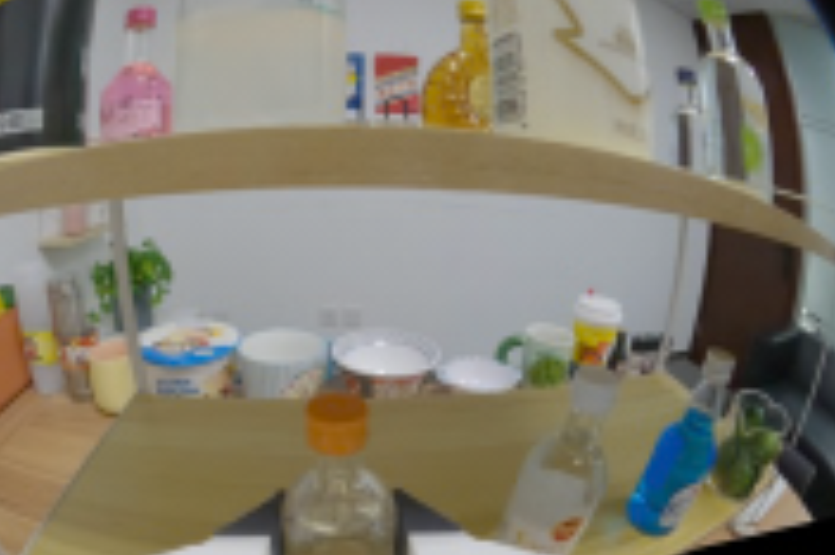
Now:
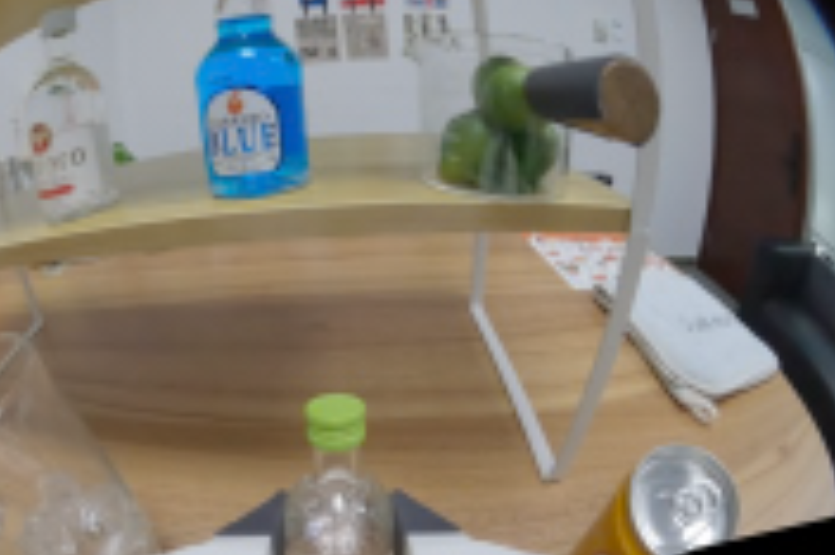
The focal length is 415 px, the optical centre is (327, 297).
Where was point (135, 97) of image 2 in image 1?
hidden
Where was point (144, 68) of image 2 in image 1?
hidden
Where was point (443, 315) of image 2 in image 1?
hidden
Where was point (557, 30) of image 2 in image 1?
hidden
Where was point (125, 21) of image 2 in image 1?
hidden
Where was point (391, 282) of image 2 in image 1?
hidden
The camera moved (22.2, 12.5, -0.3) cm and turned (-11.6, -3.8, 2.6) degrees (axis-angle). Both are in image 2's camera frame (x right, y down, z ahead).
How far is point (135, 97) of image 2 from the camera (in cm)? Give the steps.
Match in image 1: hidden, so can't triangulate
Depth by eye: about 173.4 cm
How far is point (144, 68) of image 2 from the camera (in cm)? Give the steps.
Match in image 1: hidden, so can't triangulate
Depth by eye: about 166.7 cm
